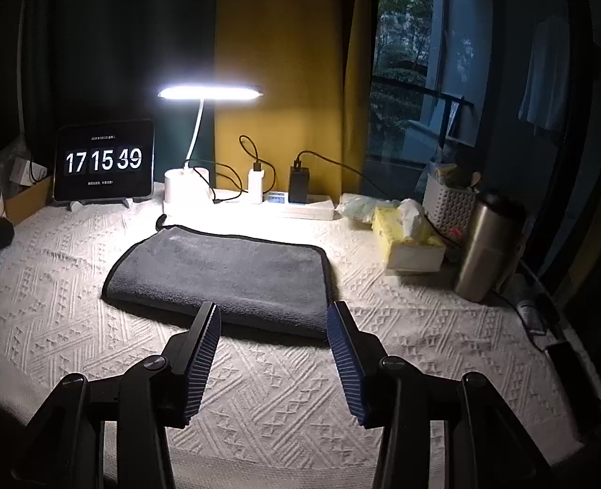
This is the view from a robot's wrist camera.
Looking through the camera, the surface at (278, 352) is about 297 mm away.
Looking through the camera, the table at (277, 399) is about 248 mm away.
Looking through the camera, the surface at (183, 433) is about 199 mm away.
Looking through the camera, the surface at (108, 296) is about 310 mm away.
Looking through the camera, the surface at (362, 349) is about 89 mm away.
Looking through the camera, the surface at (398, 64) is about 2108 mm away.
